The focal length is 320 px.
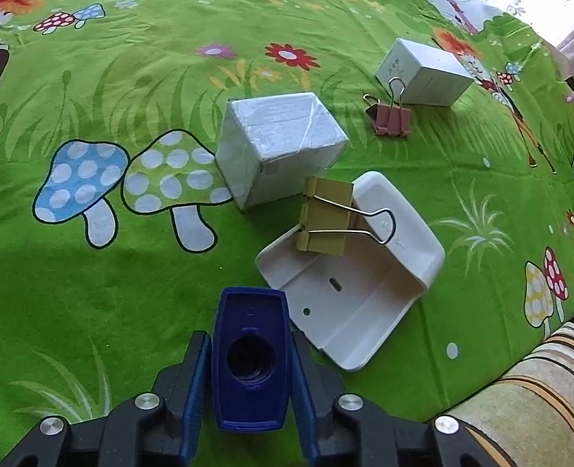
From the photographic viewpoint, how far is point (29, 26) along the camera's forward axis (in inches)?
6.49

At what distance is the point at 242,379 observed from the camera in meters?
0.101

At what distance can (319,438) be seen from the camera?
6.5 centimetres

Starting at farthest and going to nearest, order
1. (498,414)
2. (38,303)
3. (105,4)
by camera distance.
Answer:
1. (105,4)
2. (498,414)
3. (38,303)

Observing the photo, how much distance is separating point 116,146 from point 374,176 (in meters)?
0.131

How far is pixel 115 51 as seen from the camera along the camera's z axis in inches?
6.81

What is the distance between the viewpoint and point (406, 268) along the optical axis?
139 mm

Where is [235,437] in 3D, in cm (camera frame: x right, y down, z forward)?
(-1.9, 8.1, 11.1)

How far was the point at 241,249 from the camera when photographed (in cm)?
14.3

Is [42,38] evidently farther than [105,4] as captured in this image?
No

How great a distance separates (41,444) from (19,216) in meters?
0.112

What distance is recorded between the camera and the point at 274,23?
0.778 feet

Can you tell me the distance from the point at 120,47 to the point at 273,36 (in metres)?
0.118

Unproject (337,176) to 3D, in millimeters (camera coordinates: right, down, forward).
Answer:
(29, -32, 180)

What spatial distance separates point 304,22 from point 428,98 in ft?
0.420

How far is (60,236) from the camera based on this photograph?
0.380ft

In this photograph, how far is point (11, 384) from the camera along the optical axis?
0.281 feet

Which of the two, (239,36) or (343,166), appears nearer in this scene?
(343,166)

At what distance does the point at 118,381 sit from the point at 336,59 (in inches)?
10.35

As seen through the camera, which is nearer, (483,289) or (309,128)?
(309,128)

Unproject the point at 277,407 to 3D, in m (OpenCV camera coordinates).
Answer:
(-0.002, 0.058, 0.098)

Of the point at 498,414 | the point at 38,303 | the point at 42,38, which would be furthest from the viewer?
the point at 42,38

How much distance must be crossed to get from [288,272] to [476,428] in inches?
5.00
